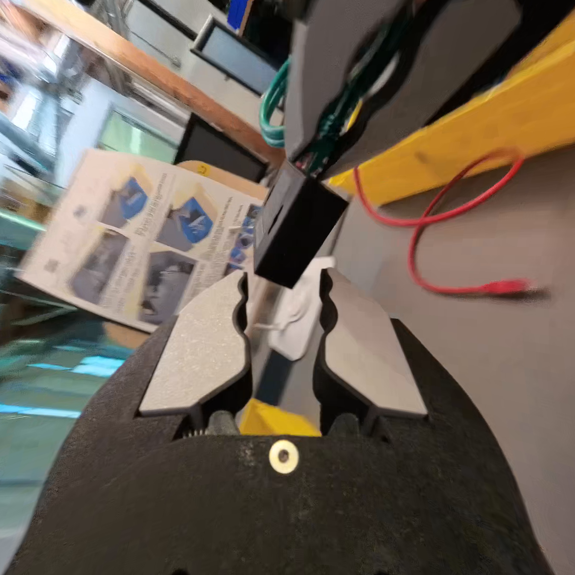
(1) How far is the point at (545, 450) from me, looking through this camera?
Solution: about 18.4 cm
(2) So how far away from us is the point at (446, 355) in this picture?
Solution: about 26.4 cm
(3) Which is the closer of the two, the point at (524, 379) or the point at (358, 98)?
Solution: the point at (358, 98)
(4) Which lies at the greater depth: the point at (367, 78) or the point at (30, 346)?
Solution: the point at (30, 346)
(5) Depth estimate for the point at (228, 295), please.
Solution: about 10.3 cm
(6) Find the real distance, not the image one, between the point at (367, 78) and the point at (545, 450).
Solution: about 28.3 cm
